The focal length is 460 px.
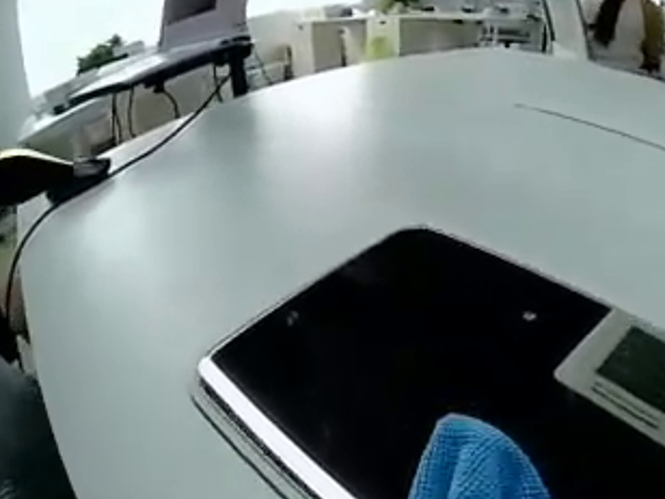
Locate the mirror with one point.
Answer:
[419, 376]

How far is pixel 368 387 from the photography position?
0.172 metres

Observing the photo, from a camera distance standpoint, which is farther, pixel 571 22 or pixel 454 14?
pixel 454 14

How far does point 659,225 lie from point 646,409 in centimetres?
18.2

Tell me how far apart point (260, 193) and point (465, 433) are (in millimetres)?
286

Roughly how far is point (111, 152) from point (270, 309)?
0.577 m

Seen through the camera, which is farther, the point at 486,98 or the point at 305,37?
the point at 305,37

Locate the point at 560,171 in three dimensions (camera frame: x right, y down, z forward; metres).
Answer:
(0.183, -0.073, 0.344)

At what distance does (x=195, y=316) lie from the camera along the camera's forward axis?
0.240 metres

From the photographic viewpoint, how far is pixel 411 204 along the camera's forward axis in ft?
1.022

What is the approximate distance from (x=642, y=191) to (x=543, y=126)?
0.175 m

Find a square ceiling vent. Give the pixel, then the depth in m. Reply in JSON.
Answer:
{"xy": [653, 376], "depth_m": 0.148}

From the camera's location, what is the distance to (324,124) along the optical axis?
52.0cm

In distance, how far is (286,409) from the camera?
169 mm

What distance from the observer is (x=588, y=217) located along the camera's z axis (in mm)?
273

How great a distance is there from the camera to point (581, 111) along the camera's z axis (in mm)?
524

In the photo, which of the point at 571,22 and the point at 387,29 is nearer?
the point at 571,22

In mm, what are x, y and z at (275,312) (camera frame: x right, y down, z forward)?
(-29, 30, 224)

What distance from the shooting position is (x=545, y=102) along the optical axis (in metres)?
0.556
